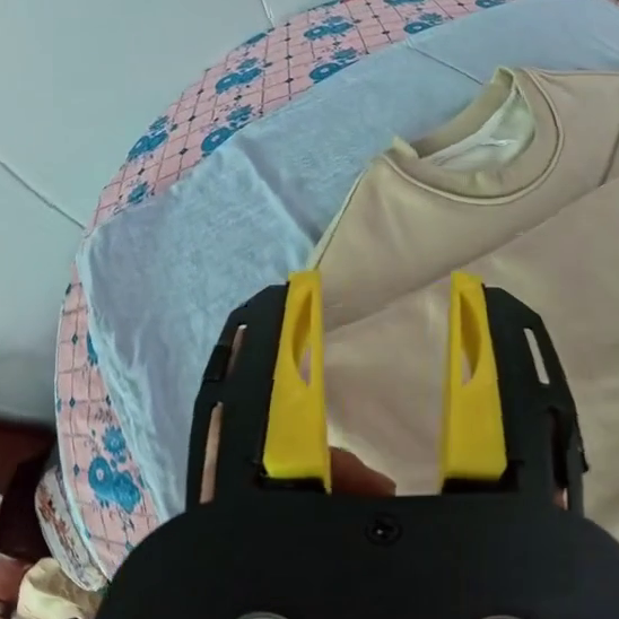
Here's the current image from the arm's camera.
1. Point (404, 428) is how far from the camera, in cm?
Somewhere near 23.3 cm.
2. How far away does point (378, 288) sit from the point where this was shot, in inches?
10.8 in or so.
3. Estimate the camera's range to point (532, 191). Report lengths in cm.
Looks like 25.2 cm.
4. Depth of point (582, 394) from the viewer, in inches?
About 7.1 in from the camera.
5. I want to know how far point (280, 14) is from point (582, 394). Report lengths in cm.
Approximately 90.3 cm.
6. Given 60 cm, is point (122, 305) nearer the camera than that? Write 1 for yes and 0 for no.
1
